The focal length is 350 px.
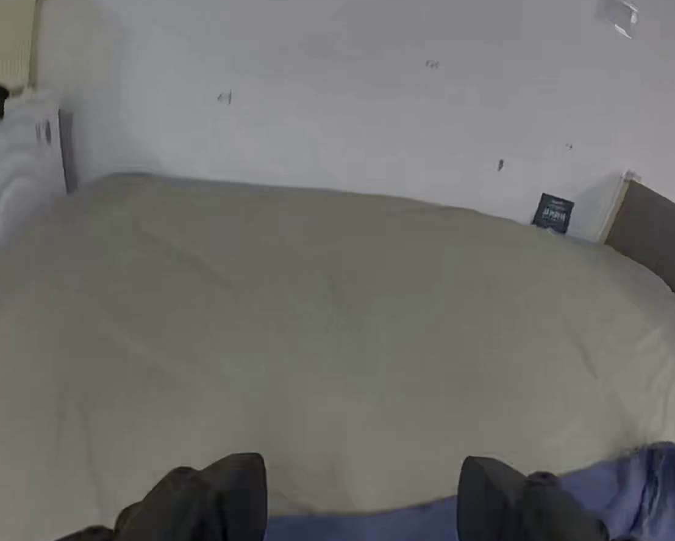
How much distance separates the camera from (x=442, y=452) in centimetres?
33.0

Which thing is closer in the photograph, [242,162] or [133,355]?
[133,355]

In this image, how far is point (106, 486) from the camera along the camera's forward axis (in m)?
0.24

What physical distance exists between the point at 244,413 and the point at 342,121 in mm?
976

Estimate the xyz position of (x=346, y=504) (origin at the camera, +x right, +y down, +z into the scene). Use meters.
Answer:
(0.005, 0.215, 0.272)

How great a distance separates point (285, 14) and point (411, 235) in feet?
2.64

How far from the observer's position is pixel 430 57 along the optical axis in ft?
3.19

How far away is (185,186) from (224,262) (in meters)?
0.52

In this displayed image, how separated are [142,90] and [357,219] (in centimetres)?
88.4

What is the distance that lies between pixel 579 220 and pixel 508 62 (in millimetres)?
734

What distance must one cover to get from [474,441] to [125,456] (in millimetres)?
386

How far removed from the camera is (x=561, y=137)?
1.08 metres

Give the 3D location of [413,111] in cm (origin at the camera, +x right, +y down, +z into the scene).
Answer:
(24.1, -53.3, 106.2)

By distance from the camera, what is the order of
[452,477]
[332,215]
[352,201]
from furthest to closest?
[352,201]
[332,215]
[452,477]

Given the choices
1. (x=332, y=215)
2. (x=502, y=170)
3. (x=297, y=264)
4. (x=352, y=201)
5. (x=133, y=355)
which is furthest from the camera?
(x=502, y=170)

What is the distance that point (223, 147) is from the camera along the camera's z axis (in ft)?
3.62

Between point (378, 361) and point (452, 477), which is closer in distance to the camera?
point (452, 477)

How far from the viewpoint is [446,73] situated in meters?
1.00

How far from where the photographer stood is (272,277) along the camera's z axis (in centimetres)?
58.9

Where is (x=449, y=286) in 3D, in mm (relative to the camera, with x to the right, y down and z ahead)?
(217, 29, 646)

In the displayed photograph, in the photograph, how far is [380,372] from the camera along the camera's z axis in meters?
0.43

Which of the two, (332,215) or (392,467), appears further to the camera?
(332,215)

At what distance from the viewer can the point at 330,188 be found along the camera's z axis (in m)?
1.18
